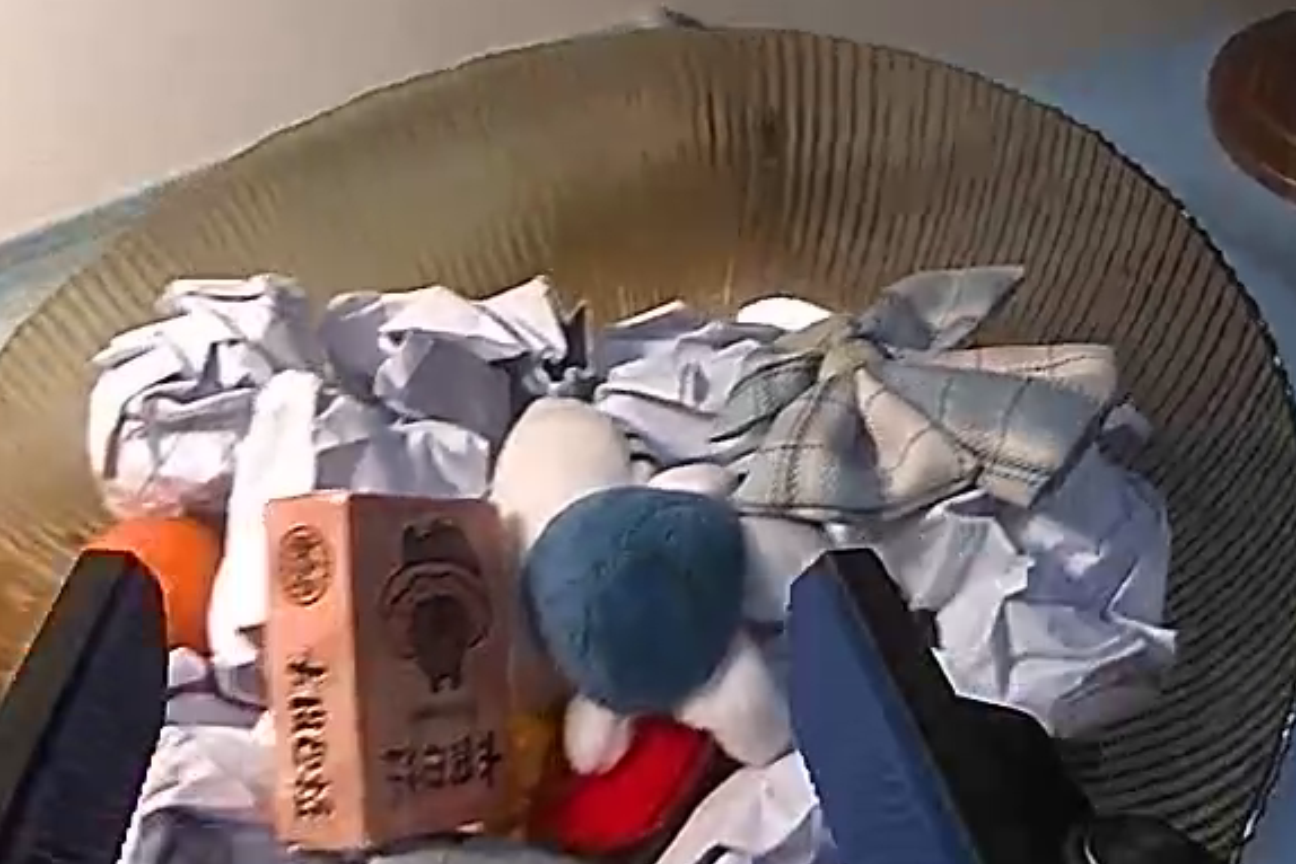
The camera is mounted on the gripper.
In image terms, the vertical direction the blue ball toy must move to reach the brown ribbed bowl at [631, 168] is up.
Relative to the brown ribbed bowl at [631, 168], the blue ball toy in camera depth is closer.
